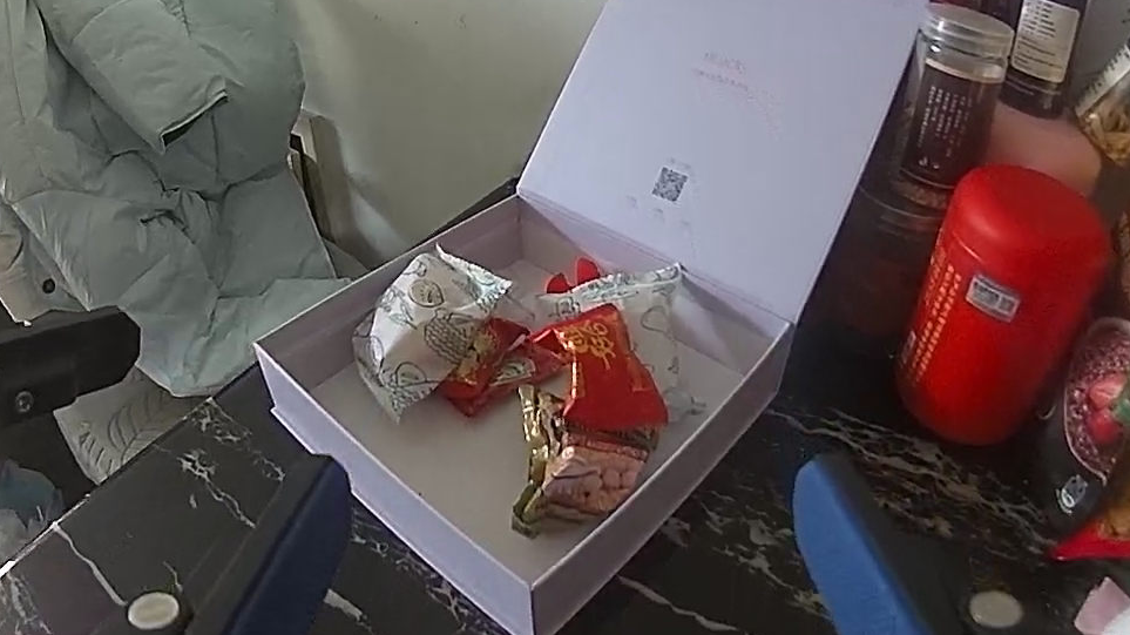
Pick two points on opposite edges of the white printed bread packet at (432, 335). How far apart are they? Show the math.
Actual size ≈ 6.1 cm
Opposite edges: (382, 296), (463, 359)
Size in the image = √((463 - 382)² + (359 - 296)²) = 103 px
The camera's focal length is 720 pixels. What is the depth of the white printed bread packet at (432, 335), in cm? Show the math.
Distance = focal length · actual size / size in the image = 720 · 6.1 / 103 = 42.6 cm
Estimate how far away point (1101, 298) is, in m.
0.346
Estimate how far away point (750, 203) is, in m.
0.428
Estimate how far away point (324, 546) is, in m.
0.100
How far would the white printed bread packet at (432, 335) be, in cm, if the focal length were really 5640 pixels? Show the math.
Distance = focal length · actual size / size in the image = 5640 · 6.1 / 103 = 334.0 cm
